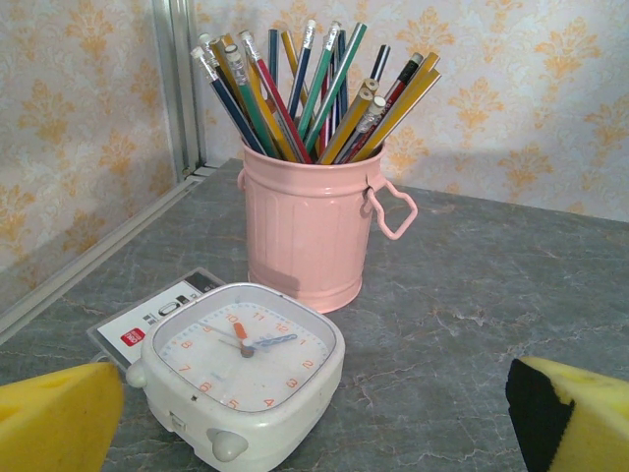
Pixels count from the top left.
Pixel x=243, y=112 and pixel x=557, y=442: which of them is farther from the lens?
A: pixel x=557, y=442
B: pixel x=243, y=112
B

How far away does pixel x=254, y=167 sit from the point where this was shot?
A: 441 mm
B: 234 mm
B

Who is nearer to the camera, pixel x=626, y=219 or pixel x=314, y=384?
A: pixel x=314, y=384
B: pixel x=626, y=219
A

